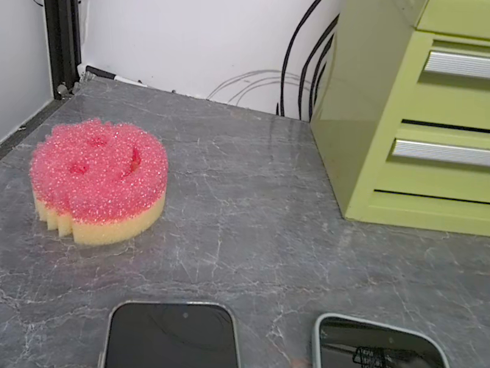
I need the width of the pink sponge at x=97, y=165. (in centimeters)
9.2 cm.
